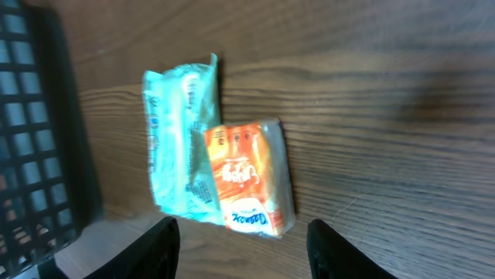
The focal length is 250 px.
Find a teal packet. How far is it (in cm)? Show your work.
Location: (179, 90)
Edges: (179, 66), (187, 218)
Span in the image = sqrt((187 - 179)^2 + (218 - 66)^2) = 152 px
True span: about 12.1 cm
Depth = focal length * true span / span in the image = 250 * 12.1 / 152 = 19.9 cm
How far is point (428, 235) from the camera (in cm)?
13.2
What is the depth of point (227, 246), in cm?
22.9
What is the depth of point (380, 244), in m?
0.148
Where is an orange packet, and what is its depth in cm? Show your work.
Location: (246, 146)
Edges: (242, 124), (259, 234)
Span in the image = sqrt((259 - 242)^2 + (234 - 124)^2) = 111 px
True span: about 7.2 cm
Depth = focal length * true span / span in the image = 250 * 7.2 / 111 = 16.2 cm
